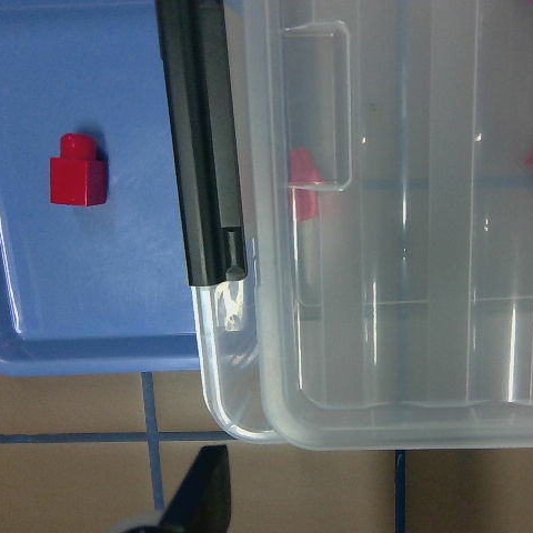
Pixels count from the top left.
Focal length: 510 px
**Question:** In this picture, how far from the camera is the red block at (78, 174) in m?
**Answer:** 0.41 metres

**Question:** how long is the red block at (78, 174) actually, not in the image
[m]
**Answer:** 0.06 metres

